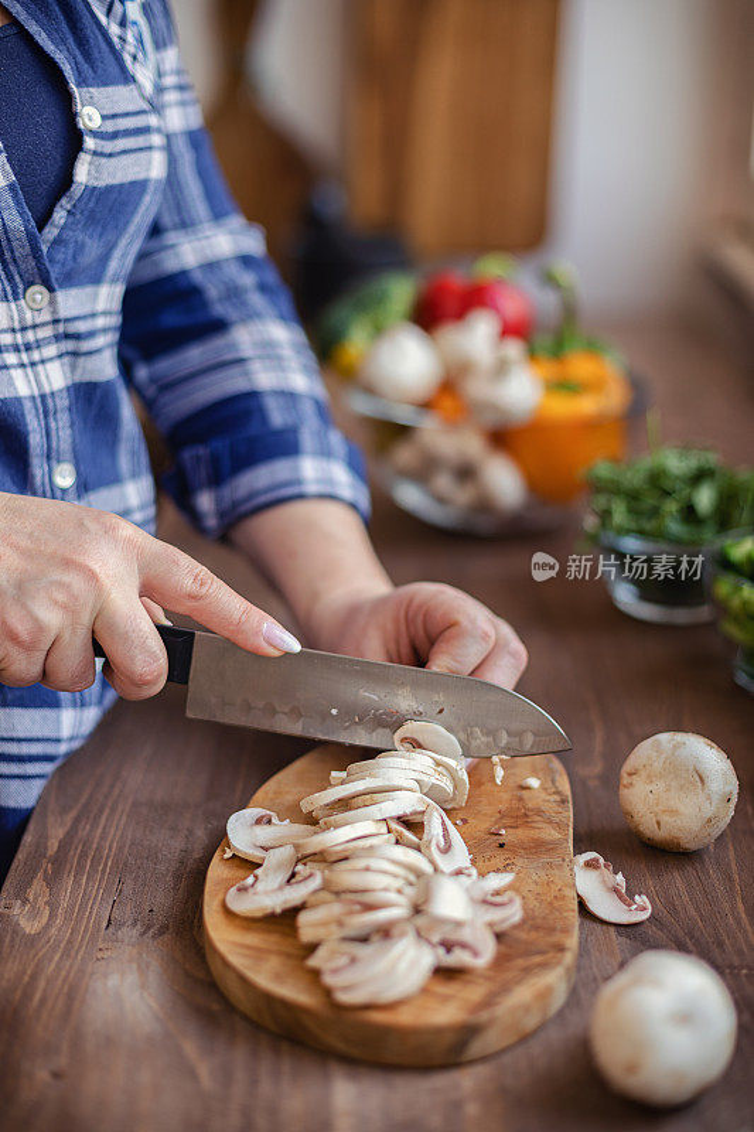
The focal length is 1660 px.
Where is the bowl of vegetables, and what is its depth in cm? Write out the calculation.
Location: (476, 394)
Endpoints: (331, 306), (589, 464)
Apparent span = sqrt((589 - 331)**2 + (464 - 306)**2) = 303 px
True span ~ 21.7 cm
Depth = focal length * true span / apparent span = 1660 * 21.7 / 303 = 118.9 cm
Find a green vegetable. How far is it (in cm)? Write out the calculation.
Location: (367, 312)
Endpoints: (316, 343), (415, 280)
Apparent span = sqrt((415 - 316)**2 + (343 - 280)**2) = 117 px
True span ~ 9.9 cm
Depth = focal length * true span / apparent span = 1660 * 9.9 / 117 = 140.5 cm
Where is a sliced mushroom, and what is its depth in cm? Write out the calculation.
Location: (355, 791)
Endpoints: (300, 804), (410, 778)
Apparent span = sqrt((410 - 300)**2 + (804 - 778)**2) = 113 px
True span ~ 5.2 cm
Depth = focal length * true span / apparent span = 1660 * 5.2 / 113 = 76.4 cm
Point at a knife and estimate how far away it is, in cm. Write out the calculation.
Location: (350, 698)
Endpoints: (95, 651), (566, 736)
Apparent span = sqrt((566 - 95)**2 + (736 - 651)**2) = 479 px
True span ~ 23.7 cm
Depth = focal length * true span / apparent span = 1660 * 23.7 / 479 = 82.1 cm
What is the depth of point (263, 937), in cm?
72.8
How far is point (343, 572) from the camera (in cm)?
91.2
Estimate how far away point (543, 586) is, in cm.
106.6
